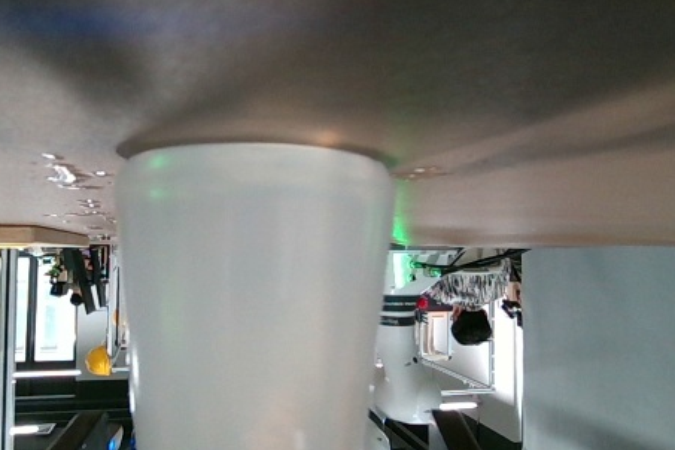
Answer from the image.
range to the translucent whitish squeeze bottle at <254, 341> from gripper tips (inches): 2
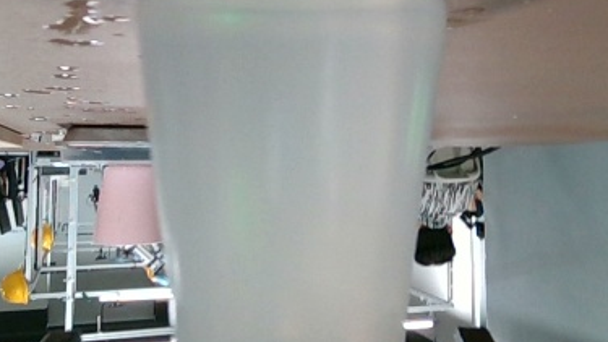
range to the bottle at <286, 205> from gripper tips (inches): 2
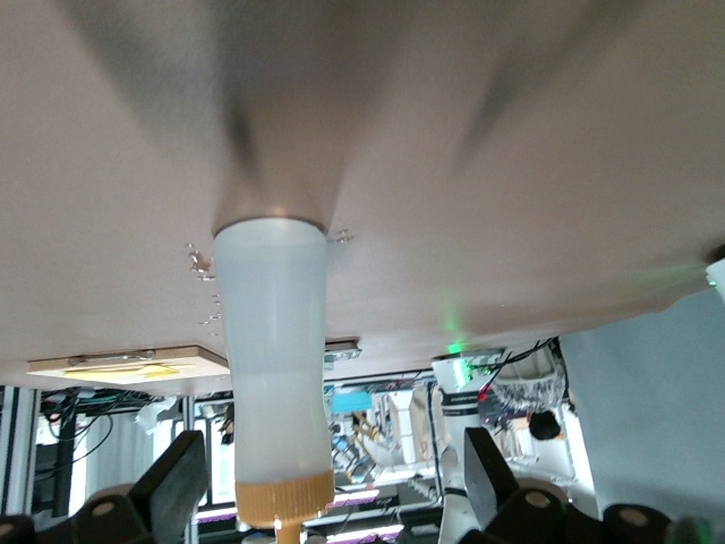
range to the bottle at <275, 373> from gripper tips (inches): 3
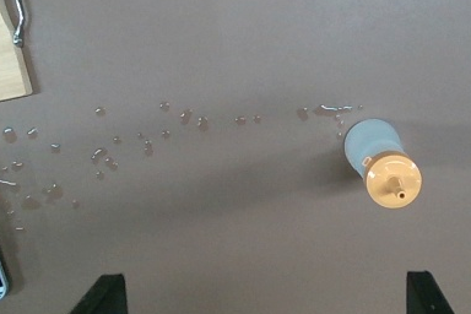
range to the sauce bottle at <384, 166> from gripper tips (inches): 12
